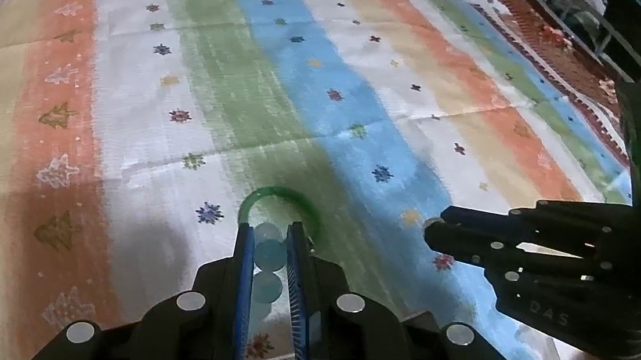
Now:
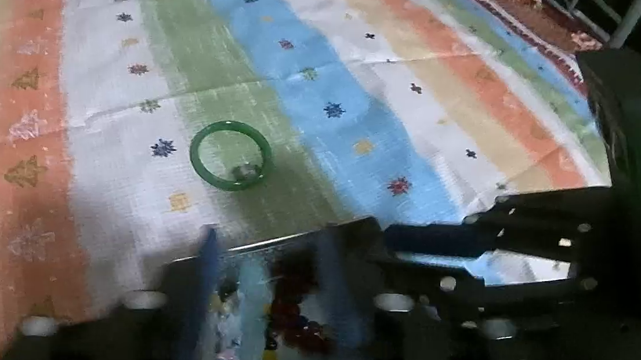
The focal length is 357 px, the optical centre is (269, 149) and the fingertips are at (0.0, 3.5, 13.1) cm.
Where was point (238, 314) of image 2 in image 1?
out of view
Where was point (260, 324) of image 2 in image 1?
out of view
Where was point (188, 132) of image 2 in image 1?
[236, 196]
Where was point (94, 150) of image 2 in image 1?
[134, 211]
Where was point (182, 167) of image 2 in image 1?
[231, 238]
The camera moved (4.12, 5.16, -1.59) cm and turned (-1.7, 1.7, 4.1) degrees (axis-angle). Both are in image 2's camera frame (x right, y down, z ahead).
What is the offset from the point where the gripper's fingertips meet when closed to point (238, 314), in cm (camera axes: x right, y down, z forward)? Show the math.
Same point in image 1: out of view, so can't triangulate
Estimated depth ≈ 23.1 cm
Right of the camera ≈ -2.2 cm
Down from the camera ≈ 11.6 cm
From the fingertips = (right, down, depth) - fingertips = (-2.2, 11.6, 23.1) - (0.0, 3.5, 13.1) = (-2.2, 8.1, 10.0) cm
Between the fingers? no
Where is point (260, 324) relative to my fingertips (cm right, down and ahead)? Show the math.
Same point in image 1: out of view, so can't triangulate
Estimated depth ≈ 23.0 cm
Right of the camera ≈ -0.6 cm
Down from the camera ≈ 12.4 cm
From the fingertips = (right, down, depth) - fingertips = (-0.6, 12.4, 23.0) - (0.0, 3.5, 13.1) = (-0.6, 8.9, 9.9) cm
Between the fingers? no
